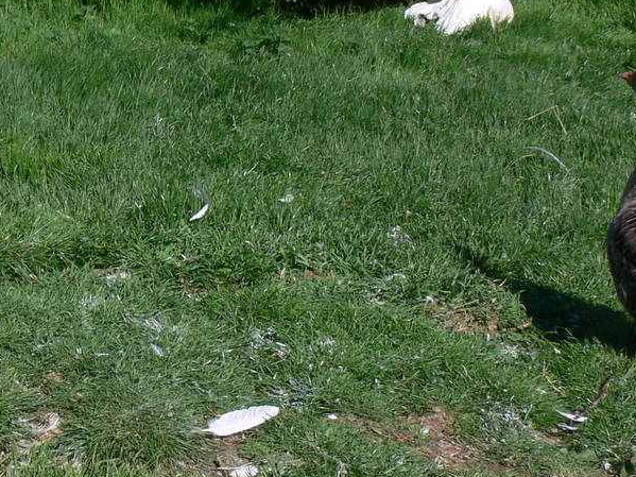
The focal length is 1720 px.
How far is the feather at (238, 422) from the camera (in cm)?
355.0
